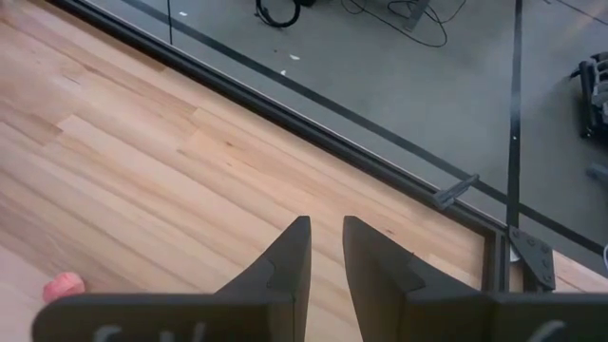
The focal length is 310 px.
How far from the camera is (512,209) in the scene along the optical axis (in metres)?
1.663

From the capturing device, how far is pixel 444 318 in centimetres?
4.7

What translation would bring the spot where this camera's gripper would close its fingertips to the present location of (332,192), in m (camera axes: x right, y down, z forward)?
(0.028, 0.006, 0.279)

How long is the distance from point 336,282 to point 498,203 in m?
1.690

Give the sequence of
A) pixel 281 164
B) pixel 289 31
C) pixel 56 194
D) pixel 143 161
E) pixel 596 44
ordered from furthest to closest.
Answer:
1. pixel 596 44
2. pixel 289 31
3. pixel 281 164
4. pixel 143 161
5. pixel 56 194

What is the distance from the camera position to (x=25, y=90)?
35.6 centimetres

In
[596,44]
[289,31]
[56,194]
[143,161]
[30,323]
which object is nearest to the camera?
[30,323]

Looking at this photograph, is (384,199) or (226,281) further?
(384,199)

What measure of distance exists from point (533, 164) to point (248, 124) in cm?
216.0

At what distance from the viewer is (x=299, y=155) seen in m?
0.407

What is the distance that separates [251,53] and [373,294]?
189.6 cm

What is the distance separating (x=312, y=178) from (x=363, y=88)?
5.358 ft

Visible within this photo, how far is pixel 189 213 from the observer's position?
32.7 centimetres

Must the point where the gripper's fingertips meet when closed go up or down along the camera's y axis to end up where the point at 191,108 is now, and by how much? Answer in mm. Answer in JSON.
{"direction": "up", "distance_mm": 102}

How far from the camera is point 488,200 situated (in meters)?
1.651

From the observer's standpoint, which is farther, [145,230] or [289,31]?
[289,31]

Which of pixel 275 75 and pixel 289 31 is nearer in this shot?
pixel 275 75

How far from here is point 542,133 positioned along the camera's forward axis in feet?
7.031

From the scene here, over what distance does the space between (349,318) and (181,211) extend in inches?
8.10

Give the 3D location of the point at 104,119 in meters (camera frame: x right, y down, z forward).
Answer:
(-0.234, -0.063, 0.363)

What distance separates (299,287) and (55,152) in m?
0.376

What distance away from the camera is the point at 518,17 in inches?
125.68

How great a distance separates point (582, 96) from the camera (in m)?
2.446

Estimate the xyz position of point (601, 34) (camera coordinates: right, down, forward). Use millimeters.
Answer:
(3381, -1549, 3434)

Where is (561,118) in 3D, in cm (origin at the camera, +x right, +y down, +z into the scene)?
(199.1, -41.4, 231.9)

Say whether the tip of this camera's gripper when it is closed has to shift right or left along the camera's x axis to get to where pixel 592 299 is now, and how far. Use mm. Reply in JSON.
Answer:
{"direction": "right", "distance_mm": 23}

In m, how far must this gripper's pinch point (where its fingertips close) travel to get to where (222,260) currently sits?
0.231
